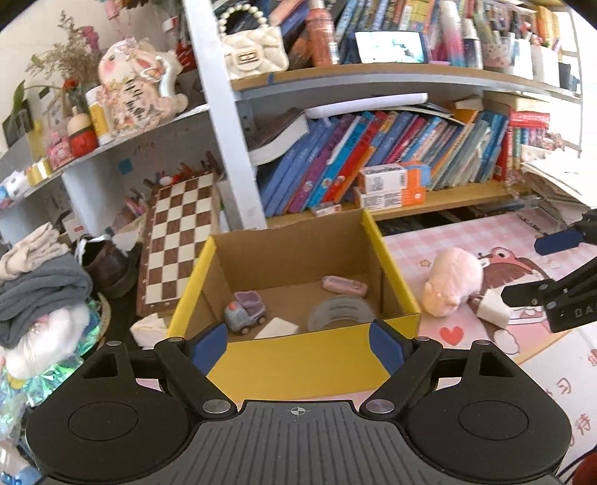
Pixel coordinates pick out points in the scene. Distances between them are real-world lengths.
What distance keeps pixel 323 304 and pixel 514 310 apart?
289mm

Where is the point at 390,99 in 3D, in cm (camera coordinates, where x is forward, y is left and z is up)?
(38.5, -14.7, 25.7)

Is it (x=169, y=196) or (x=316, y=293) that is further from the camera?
(x=169, y=196)

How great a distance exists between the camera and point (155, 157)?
67.1 centimetres

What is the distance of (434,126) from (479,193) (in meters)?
0.191

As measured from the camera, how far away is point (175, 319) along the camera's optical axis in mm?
263

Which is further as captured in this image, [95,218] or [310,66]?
[95,218]

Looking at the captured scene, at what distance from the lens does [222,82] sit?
1.168ft

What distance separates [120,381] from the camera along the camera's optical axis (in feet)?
0.203

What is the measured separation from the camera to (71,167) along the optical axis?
45.9cm

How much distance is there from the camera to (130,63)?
12.01 inches

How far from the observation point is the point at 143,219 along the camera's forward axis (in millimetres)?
589

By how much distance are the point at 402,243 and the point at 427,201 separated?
128 mm

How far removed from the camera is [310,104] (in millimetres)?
624

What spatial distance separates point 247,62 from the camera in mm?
358

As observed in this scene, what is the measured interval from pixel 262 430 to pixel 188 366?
0.037 metres

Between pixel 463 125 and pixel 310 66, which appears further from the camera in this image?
pixel 463 125

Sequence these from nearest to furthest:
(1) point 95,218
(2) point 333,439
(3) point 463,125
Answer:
1. (2) point 333,439
2. (3) point 463,125
3. (1) point 95,218

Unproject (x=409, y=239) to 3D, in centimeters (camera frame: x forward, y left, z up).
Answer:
(50.9, -21.1, 3.4)

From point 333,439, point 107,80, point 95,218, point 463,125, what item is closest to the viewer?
point 333,439

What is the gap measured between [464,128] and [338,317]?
49.6cm

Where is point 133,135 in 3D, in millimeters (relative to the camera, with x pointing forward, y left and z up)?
(396, 294, 216)

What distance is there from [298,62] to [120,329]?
0.554 meters
